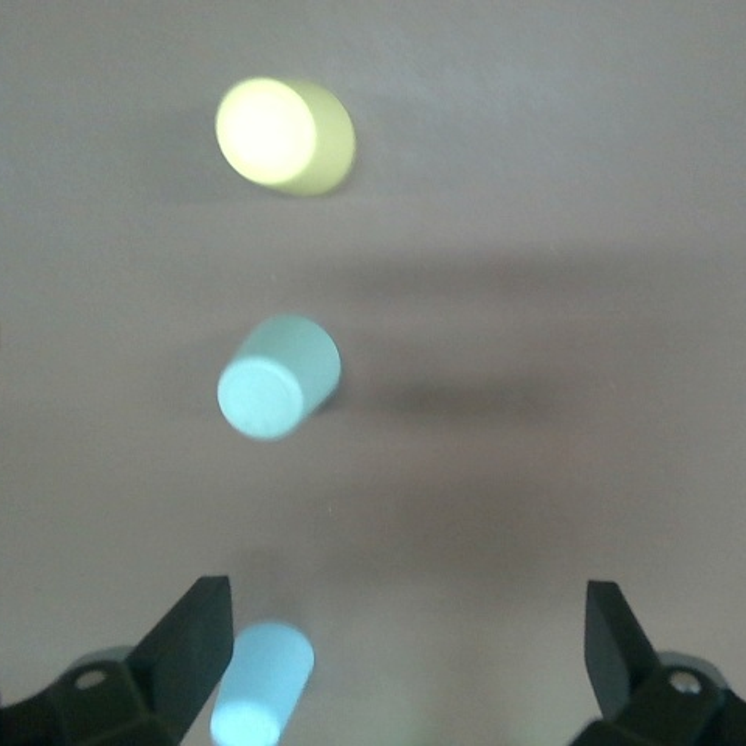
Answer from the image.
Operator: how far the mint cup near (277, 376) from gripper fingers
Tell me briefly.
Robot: The fingertips are 24.8 centimeters from the mint cup near (277, 376).
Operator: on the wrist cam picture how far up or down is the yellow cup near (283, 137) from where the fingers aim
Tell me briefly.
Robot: Go 17.3 centimeters up.
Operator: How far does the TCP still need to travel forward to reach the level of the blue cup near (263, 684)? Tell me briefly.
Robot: 30.9 centimeters or so.
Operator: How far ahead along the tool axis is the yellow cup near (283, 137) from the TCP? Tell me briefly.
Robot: Estimated 19.8 centimeters.
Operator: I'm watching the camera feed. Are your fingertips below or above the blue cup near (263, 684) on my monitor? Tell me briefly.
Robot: In the image, the fingertips are above the blue cup near (263, 684).
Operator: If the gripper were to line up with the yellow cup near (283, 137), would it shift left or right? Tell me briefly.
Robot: Left, no doubt.
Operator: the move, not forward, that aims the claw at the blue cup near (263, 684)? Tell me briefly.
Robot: 14.5 centimeters to the left and 23.5 centimeters down should do it.
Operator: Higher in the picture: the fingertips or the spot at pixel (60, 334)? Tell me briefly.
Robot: In the picture, the spot at pixel (60, 334) appears higher than the fingertips.
